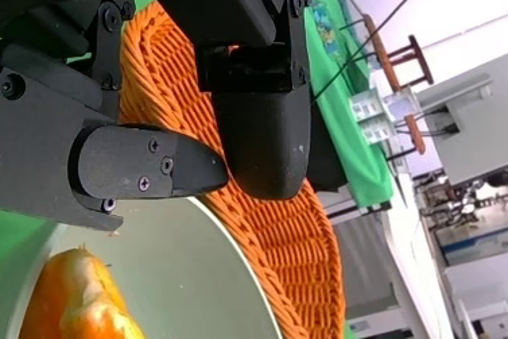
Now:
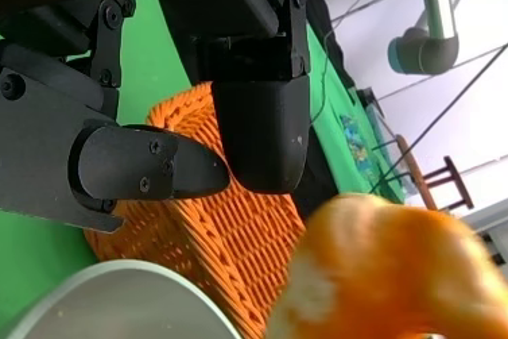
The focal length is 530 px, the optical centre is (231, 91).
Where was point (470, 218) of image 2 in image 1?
[430, 91]
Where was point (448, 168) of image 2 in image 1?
[412, 46]
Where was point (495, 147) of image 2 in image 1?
[458, 22]
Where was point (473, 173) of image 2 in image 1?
[437, 47]
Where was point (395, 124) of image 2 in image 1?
[363, 2]
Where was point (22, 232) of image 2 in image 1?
hidden
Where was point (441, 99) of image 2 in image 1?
out of view
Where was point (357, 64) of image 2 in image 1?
out of view
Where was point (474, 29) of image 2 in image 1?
out of view
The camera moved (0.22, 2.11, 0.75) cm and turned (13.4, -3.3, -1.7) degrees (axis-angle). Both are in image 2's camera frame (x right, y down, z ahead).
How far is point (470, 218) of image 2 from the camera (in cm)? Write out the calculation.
Same point in image 1: (430, 91)
Lens distortion: small
With the camera's turn undone = (430, 91) rotated by (-13.4, 3.3, 1.7) degrees = (470, 226)
Disparity in y = 226 − 218 = 8 px, too small to triangulate
Depth ≈ 146.6 cm
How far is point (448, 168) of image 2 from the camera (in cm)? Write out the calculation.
Same point in image 1: (412, 46)
Lens distortion: small
With the camera's turn undone = (412, 46) rotated by (-13.4, 3.3, 1.7) degrees = (448, 177)
Disparity in y = 177 − 168 = 9 px, too small to triangulate
Depth ≈ 120.2 cm
